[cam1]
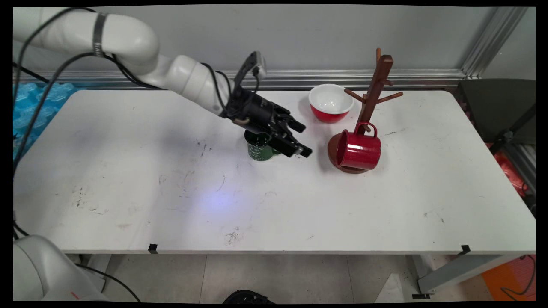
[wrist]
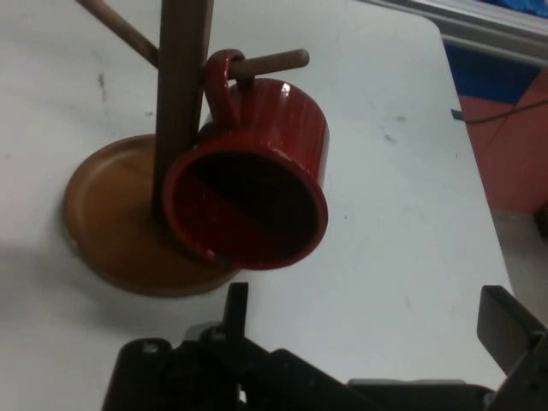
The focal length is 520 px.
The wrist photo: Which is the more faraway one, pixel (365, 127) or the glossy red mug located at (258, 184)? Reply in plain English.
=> Given pixel (365, 127) and the glossy red mug located at (258, 184), the farther one from the lens is pixel (365, 127).
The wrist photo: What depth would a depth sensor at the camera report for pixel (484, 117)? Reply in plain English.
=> The range from the camera to pixel (484, 117) is 115.3 centimeters.
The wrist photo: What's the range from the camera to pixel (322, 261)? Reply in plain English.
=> The range from the camera to pixel (322, 261) is 41.6 centimeters.
